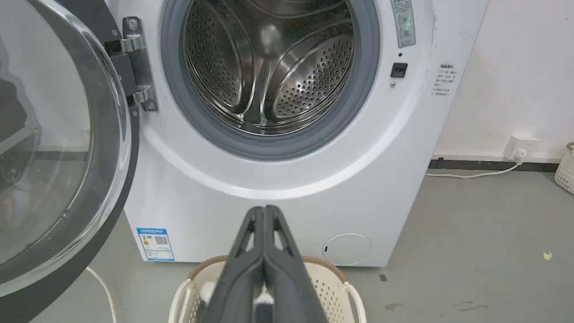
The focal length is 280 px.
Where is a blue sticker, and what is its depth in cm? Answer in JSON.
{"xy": [153, 235], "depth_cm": 63.5}
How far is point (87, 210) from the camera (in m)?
0.338
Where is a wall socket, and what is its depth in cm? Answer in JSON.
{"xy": [523, 141], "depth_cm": 101.7}
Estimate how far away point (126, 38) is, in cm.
41.2
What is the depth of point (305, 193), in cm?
55.8
